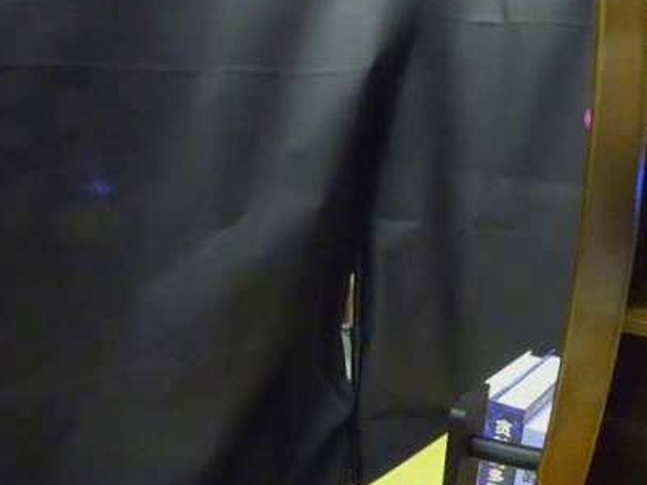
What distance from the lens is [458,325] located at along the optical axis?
0.757 metres

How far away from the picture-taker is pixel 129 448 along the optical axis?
498 millimetres

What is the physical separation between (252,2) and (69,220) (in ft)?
1.076

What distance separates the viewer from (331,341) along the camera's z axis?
71.7 centimetres

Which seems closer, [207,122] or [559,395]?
[559,395]

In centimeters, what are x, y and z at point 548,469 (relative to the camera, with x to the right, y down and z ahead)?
(11.5, 14.1, 23.3)

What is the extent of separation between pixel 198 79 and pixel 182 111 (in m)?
0.042

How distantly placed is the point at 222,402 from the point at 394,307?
29.5 centimetres

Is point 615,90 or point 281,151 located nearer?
point 615,90

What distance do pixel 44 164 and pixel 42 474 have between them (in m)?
0.341

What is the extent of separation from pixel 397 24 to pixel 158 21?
14.01 inches

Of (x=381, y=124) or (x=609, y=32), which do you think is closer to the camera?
(x=609, y=32)

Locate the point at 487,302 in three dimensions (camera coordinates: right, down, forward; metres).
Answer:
(0.246, 0.104, 0.743)

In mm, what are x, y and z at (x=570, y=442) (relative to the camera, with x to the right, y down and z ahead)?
(123, 119, 224)

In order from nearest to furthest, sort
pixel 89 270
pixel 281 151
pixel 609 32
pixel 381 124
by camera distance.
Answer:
pixel 609 32 → pixel 89 270 → pixel 281 151 → pixel 381 124

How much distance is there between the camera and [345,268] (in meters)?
0.710

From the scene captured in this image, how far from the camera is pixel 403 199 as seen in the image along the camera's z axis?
72.2 centimetres

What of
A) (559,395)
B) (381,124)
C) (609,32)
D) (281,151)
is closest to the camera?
(609,32)

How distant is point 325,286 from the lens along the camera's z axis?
678 millimetres

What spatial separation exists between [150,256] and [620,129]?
433mm

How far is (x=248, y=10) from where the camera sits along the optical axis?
523mm

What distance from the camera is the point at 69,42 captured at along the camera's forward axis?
39.8 centimetres

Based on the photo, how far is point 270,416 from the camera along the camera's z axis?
65.0 cm
